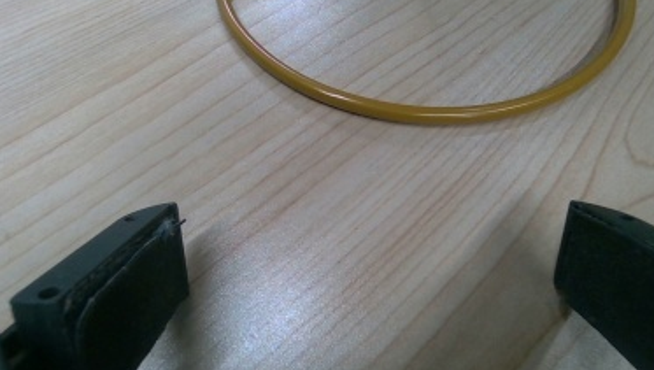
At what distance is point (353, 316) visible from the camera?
3.73 inches

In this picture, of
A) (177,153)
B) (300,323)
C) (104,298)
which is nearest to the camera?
(104,298)

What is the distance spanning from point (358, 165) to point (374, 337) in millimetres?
49

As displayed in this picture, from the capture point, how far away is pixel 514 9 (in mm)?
144

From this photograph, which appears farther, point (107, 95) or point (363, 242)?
point (107, 95)

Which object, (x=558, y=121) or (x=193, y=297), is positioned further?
(x=558, y=121)

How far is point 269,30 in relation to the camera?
5.53 inches

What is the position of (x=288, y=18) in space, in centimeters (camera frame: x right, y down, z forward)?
(-1.4, -6.2, 14.3)

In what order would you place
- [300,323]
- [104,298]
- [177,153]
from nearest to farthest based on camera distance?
[104,298], [300,323], [177,153]

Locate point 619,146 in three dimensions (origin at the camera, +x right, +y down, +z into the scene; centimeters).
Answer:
(9.0, -1.2, 11.6)

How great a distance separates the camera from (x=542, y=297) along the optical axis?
9.6 centimetres

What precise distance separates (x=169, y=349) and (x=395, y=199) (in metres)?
0.07

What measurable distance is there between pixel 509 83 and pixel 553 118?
18 millimetres

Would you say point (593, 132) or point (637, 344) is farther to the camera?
point (593, 132)

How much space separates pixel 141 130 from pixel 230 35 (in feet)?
0.16

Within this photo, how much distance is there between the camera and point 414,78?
12.9cm

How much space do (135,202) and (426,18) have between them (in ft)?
0.39

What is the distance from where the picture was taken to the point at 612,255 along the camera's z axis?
0.06 m

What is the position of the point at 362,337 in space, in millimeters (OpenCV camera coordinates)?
(9, 37, 92)

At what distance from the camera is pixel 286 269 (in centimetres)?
10.1

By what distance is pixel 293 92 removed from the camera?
12.7 cm

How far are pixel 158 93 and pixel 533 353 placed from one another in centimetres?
13.4

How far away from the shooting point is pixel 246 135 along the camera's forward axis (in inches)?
4.72
